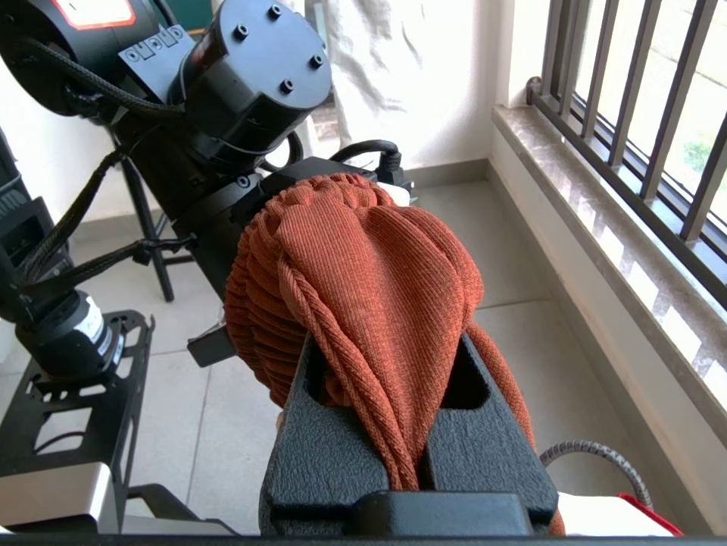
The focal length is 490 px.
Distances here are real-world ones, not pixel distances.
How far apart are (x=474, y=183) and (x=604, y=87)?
0.557 metres

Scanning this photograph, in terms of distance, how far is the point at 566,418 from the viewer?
37.60 inches

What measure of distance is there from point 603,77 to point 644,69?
13.7 cm

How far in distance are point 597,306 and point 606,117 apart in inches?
16.96

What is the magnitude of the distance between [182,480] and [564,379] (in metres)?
0.774

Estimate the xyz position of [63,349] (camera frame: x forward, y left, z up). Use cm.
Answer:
(52.5, 33.5, -8.6)

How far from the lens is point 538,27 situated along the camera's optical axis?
122.5 cm

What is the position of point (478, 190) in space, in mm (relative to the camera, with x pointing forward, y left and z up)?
(1566, -361, 258)

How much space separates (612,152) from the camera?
100.2 cm

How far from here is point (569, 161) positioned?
3.731ft

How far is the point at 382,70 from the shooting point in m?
0.899

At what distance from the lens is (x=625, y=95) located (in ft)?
3.112

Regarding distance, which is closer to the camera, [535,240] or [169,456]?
[169,456]

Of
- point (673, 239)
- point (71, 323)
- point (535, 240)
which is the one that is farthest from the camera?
point (535, 240)

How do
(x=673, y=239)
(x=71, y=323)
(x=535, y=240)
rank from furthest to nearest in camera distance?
(x=535, y=240), (x=673, y=239), (x=71, y=323)

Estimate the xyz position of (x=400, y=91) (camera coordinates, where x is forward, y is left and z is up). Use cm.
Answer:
(93.7, -7.0, 34.5)

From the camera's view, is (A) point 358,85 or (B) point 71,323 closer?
(B) point 71,323

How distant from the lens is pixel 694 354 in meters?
0.718

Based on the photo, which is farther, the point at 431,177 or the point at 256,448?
the point at 431,177

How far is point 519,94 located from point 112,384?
3.957 feet

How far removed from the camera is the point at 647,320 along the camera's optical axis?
795 millimetres

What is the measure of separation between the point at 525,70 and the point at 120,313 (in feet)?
3.756

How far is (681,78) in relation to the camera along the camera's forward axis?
0.786 metres
